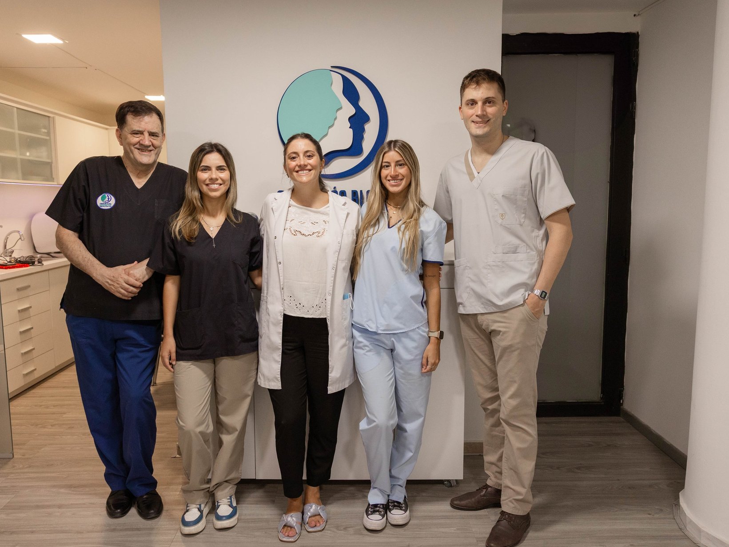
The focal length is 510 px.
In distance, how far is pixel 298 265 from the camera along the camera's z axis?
2.04 meters

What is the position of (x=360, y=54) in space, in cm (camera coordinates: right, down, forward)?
(-2, -105, 244)

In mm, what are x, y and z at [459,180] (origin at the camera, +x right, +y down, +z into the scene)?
(396, -390, 2157)

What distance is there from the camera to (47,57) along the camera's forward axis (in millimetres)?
3820

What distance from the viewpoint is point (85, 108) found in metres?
6.12

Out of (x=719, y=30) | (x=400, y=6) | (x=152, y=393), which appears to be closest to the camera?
(x=719, y=30)

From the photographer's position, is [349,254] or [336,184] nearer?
[349,254]

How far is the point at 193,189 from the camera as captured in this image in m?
2.08

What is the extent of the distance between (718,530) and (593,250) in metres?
1.70

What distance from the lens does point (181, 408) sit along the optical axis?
6.93 ft

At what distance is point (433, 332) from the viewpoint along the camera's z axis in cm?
217

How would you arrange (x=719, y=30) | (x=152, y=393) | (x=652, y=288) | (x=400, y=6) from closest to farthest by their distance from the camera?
(x=719, y=30), (x=400, y=6), (x=652, y=288), (x=152, y=393)

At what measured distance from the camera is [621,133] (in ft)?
10.6

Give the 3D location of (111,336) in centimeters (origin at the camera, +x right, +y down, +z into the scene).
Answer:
(-109, 27, 217)

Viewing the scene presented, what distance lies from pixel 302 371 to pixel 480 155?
1.17 meters

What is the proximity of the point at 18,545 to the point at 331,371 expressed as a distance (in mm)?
1466

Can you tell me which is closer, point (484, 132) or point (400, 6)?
point (484, 132)

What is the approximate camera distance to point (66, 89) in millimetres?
5014

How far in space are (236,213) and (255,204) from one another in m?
0.34

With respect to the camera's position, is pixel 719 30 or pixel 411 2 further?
pixel 411 2

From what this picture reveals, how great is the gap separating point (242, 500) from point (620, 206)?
2770 millimetres

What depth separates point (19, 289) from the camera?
3696 millimetres

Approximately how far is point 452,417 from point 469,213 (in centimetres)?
102
